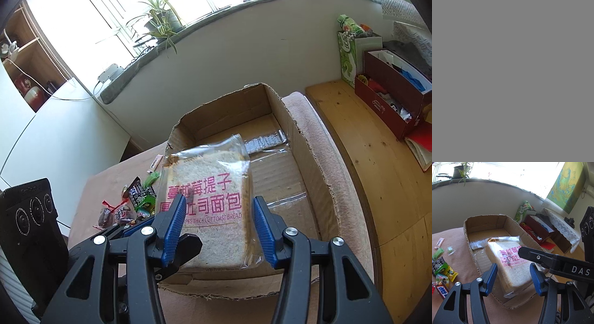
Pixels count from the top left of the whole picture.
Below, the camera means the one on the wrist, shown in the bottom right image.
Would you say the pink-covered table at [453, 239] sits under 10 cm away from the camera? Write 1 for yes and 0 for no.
0
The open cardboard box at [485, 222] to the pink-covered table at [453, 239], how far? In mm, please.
It comes to 132 mm.
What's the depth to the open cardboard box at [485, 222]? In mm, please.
That's 257 mm.
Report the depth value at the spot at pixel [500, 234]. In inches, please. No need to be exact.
I'd estimate 11 in.
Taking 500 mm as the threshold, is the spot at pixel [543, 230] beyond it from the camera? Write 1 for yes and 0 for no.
1
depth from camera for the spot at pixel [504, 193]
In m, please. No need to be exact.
The depth is 0.60 m.
